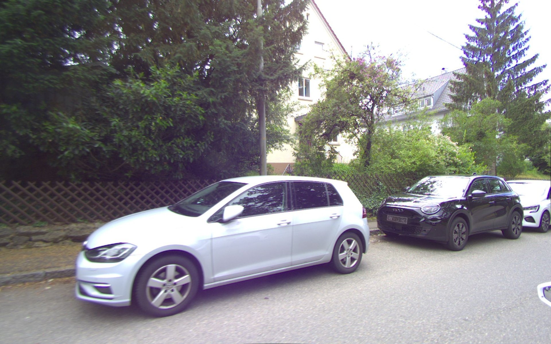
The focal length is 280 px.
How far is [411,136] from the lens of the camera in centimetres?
1083

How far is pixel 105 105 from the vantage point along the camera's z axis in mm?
5348

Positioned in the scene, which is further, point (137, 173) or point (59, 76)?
point (137, 173)

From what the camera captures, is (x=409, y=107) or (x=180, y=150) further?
(x=409, y=107)

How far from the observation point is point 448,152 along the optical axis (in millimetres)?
12697

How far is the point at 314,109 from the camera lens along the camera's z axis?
11011 mm

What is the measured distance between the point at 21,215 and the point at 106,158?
5.50ft

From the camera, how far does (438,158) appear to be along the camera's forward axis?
39.1 ft

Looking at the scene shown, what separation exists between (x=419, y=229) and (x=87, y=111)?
6842mm

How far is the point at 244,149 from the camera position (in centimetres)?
769

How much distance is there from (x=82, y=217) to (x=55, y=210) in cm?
49

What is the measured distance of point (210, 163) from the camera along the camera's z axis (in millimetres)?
9378

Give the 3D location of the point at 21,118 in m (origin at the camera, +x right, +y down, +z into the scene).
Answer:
(-4.24, -0.88, 4.67)

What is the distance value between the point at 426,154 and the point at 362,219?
7149 millimetres

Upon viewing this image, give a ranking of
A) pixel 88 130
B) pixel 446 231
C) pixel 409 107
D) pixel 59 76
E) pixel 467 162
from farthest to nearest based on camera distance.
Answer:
pixel 467 162, pixel 409 107, pixel 446 231, pixel 88 130, pixel 59 76

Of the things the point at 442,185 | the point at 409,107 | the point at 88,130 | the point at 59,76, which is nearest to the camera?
the point at 59,76

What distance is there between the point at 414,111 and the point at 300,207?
9331 millimetres

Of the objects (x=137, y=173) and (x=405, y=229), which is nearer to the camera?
(x=405, y=229)

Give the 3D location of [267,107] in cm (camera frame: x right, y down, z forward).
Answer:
(-30, -192, 849)

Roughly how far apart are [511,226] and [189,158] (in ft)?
25.8

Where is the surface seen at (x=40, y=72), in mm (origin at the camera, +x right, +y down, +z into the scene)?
(-3736, -1537, 4460)

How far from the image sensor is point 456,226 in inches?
231

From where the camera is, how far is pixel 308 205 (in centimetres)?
396
